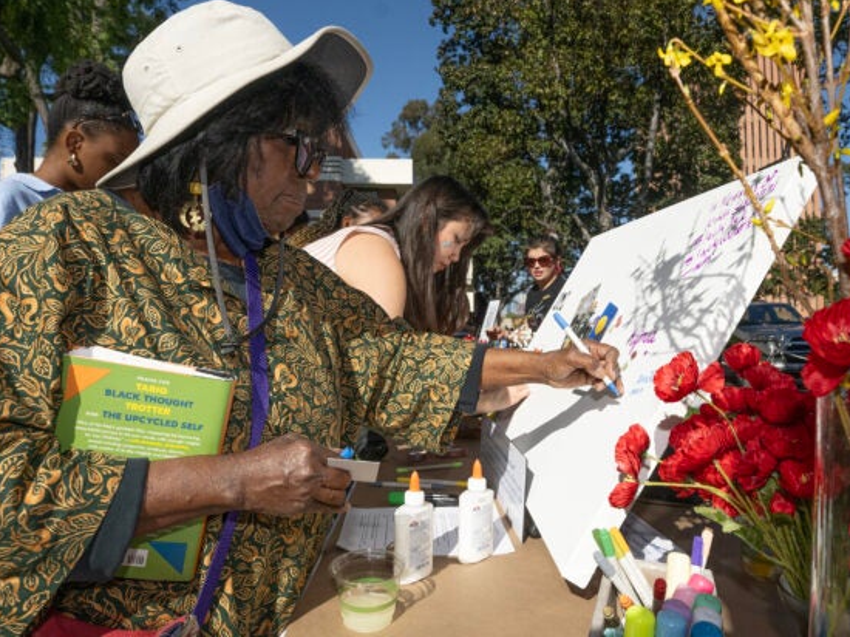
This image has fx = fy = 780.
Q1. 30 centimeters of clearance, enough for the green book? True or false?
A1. true

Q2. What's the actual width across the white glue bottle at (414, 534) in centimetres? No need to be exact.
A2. 5

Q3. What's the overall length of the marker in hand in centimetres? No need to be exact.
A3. 15

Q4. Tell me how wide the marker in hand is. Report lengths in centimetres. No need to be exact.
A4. 1

